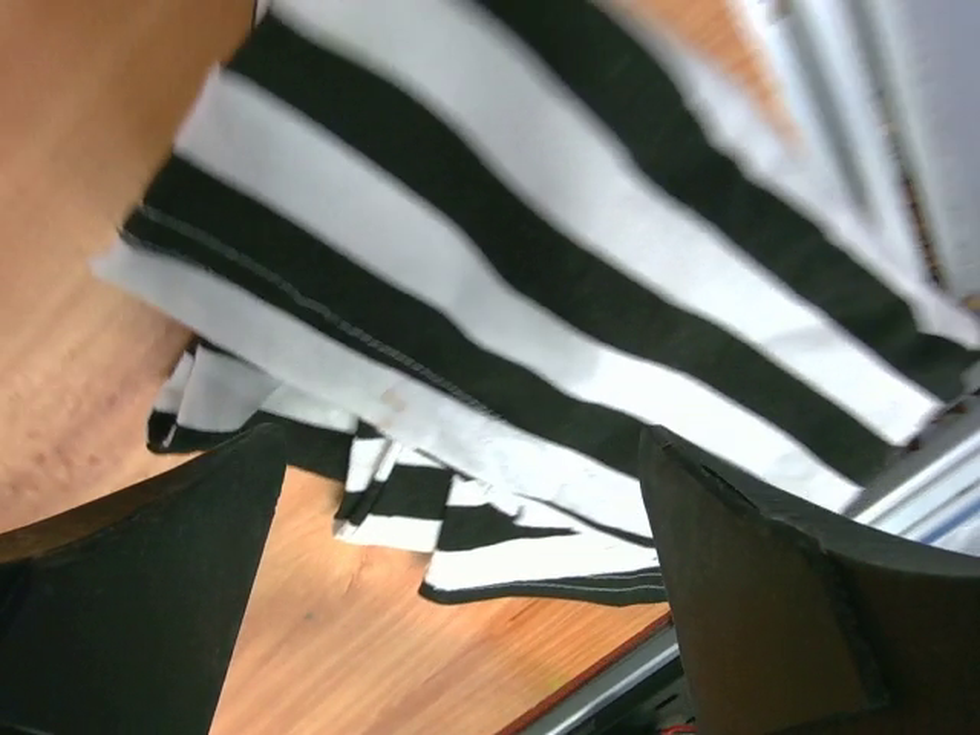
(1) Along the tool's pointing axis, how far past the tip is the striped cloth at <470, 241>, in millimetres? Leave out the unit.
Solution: 27
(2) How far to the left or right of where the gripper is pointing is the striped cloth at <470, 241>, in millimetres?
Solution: 3 right
